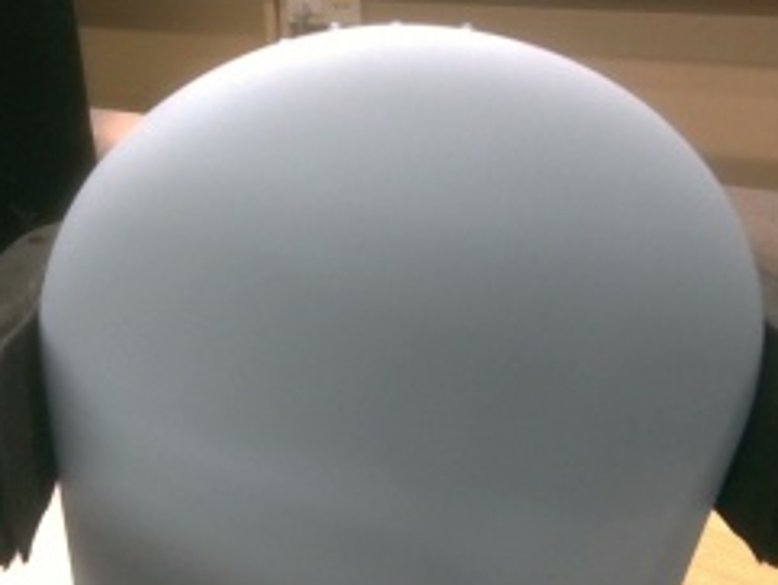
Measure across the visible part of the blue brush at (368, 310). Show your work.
True size ≈ 7.5 cm
Edge pixels: (43, 310), (760, 310)
Apparent size = 760 - 43 = 717 px
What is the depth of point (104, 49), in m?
1.867
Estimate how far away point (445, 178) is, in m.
0.065
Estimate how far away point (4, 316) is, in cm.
7.5
